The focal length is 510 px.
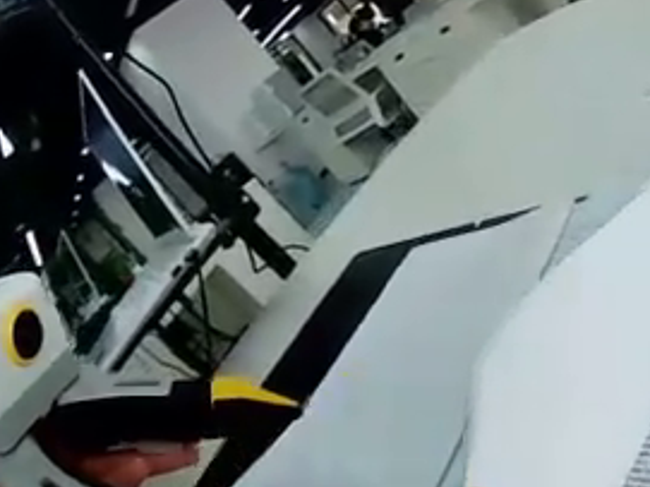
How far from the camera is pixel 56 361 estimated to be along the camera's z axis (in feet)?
0.743

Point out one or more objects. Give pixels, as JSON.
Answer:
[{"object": "sheet", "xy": [620, 313]}]

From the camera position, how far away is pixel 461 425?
235mm

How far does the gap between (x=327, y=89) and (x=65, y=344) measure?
129.83 inches

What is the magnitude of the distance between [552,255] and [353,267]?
28.2 centimetres

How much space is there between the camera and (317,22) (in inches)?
211.19

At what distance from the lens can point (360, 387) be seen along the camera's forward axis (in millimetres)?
343

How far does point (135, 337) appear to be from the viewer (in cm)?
53.8

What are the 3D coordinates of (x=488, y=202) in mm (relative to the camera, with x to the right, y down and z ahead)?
(142, -37, 427)

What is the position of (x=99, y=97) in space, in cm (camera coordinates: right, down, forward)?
(-26.2, -16.4, 52.1)

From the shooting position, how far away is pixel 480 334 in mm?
280

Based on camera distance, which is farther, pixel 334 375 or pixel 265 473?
pixel 334 375

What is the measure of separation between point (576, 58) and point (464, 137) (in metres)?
0.186

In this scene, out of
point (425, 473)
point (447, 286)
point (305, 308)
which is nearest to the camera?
point (425, 473)

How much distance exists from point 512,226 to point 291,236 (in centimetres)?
183.5

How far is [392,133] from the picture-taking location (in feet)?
10.997

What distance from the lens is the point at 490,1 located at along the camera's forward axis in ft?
8.095

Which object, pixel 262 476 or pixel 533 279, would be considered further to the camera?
pixel 262 476
